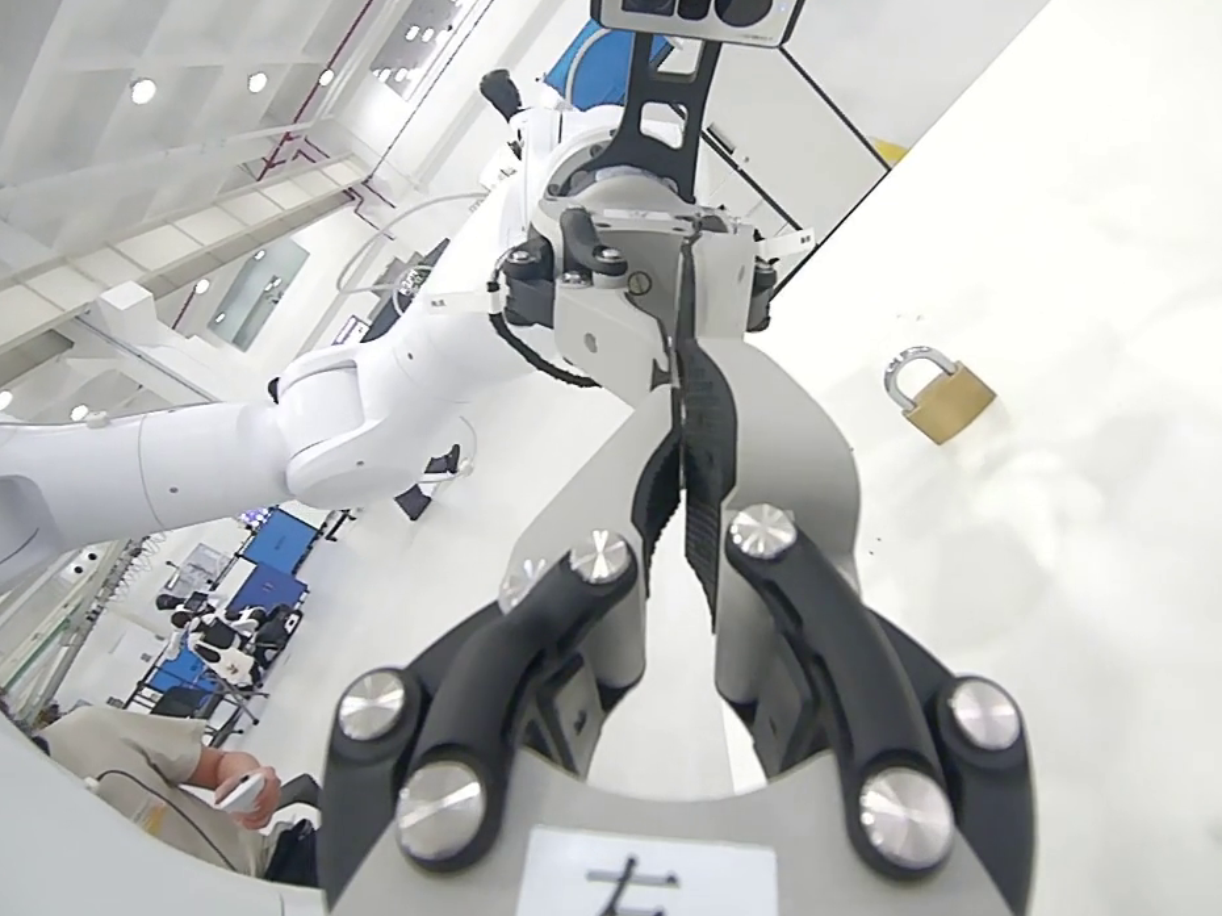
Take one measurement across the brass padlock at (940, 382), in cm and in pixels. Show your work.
True size ~ 4.3 cm
Edge pixels: (905, 418), (960, 363)
Apparent size = sqrt((960 - 905)**2 + (418 - 363)**2) = 78 px
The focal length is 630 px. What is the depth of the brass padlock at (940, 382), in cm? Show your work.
Depth = focal length * true size / apparent size = 630 * 4.3 / 78 = 34.7 cm
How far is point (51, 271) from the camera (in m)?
4.012
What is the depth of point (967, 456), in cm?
35.4
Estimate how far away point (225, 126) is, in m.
5.288
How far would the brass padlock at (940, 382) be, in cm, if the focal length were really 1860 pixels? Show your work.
Depth = focal length * true size / apparent size = 1860 * 4.3 / 78 = 102.5 cm
